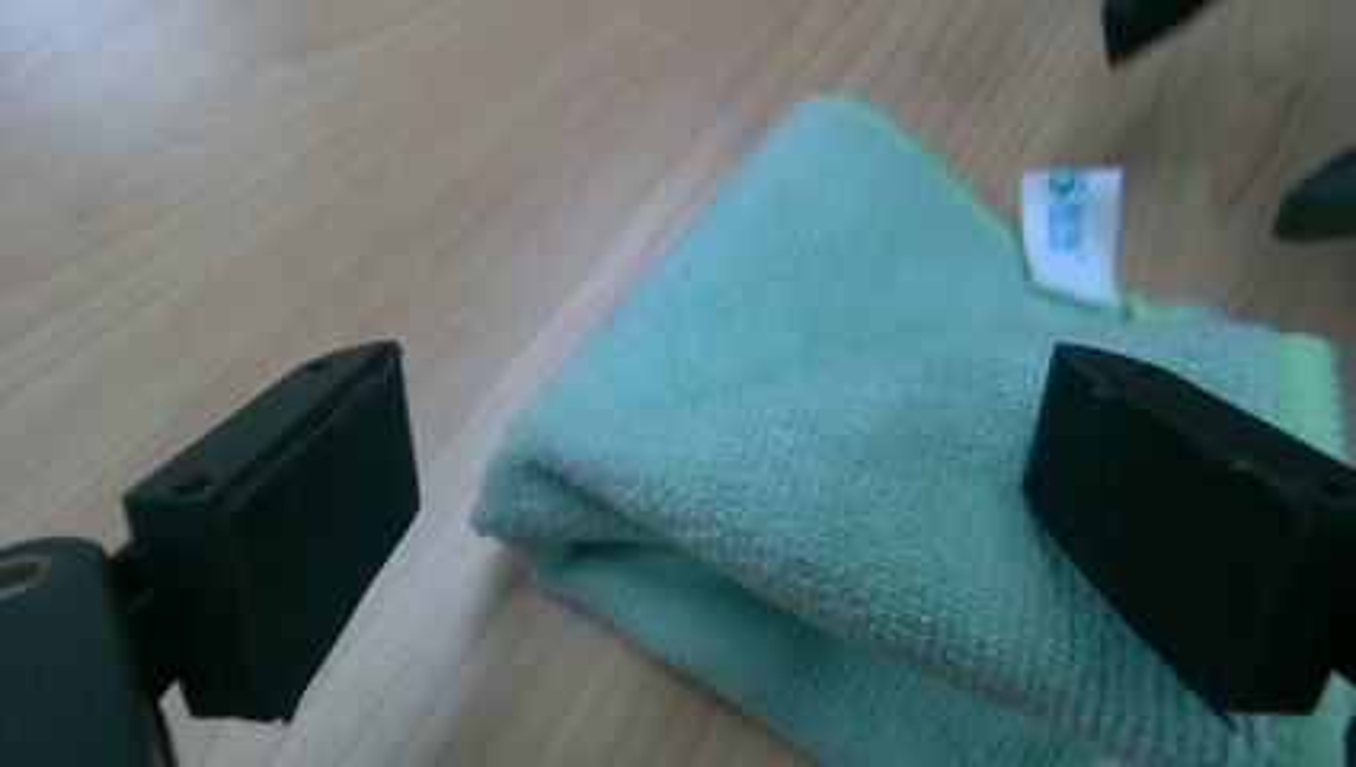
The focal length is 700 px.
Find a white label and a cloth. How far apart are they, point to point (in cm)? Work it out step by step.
White label: pixel (1072, 231), depth ≈ 16.6 cm
Cloth: pixel (865, 433), depth ≈ 10.0 cm
Gap in the image plane ≈ 8.1 cm
Depth gap = 16.6 - 10.0 = 6.6 cm
Total distance = √(gap in the image plane² + depth gap²) = √(8.1² + 6.6²) = 10.4 cm
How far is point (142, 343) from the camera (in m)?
0.15
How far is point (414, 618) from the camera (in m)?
0.13
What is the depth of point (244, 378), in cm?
14.9
